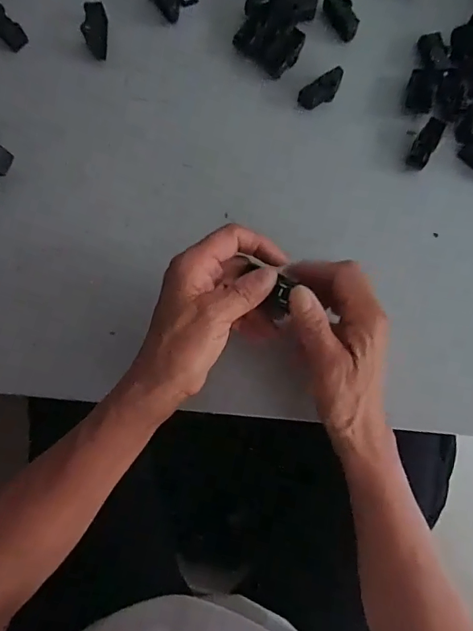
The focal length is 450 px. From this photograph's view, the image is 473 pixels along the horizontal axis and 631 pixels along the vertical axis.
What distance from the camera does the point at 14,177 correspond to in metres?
0.39

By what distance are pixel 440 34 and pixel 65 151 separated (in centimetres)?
36.5

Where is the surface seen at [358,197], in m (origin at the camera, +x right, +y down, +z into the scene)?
(0.116, -0.112, 0.419)

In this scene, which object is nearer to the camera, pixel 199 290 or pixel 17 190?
pixel 199 290

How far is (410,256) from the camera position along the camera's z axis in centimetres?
40.4

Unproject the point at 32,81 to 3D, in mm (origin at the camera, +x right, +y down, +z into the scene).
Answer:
(-189, -217, 411)

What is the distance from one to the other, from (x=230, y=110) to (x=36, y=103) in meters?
0.18

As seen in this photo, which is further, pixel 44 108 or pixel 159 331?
pixel 44 108

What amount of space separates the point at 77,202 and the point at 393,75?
31.2 centimetres

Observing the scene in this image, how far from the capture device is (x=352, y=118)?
0.41 m

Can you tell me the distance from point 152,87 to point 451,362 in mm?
364

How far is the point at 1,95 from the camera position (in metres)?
0.41

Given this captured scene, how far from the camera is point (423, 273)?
0.40 m

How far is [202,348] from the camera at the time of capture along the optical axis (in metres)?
0.27

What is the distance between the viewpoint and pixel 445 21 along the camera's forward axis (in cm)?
41.5

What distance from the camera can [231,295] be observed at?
28.2 cm

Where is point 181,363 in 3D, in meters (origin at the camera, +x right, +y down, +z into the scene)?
(-0.032, 0.029, 0.268)

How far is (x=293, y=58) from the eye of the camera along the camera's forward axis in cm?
41.0

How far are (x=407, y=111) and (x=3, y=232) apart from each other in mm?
379

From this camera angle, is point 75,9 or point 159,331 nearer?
point 159,331

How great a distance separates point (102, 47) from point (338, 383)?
38.2cm
